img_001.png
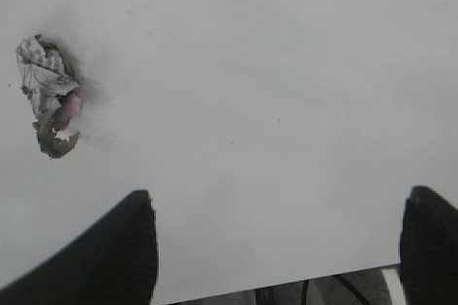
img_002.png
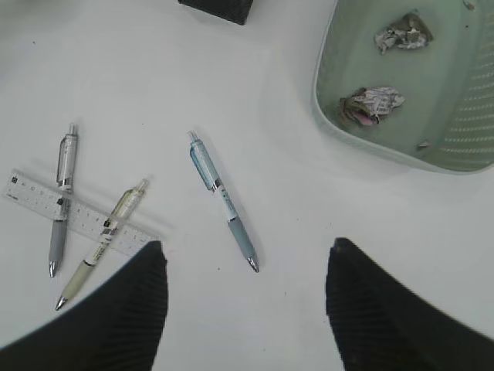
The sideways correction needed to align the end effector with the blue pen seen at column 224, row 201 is 1.6 centimeters to the left.
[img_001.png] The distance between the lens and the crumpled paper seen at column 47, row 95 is 27.1 centimeters.
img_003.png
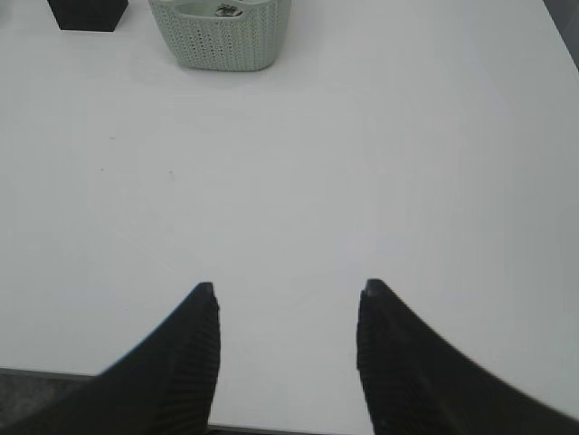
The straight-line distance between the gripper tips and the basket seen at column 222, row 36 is 41.5 centimeters.
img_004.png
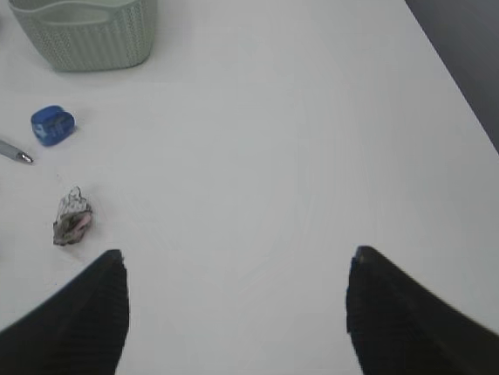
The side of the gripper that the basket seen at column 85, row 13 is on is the left.
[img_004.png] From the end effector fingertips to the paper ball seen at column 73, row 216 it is 28.0 centimeters.
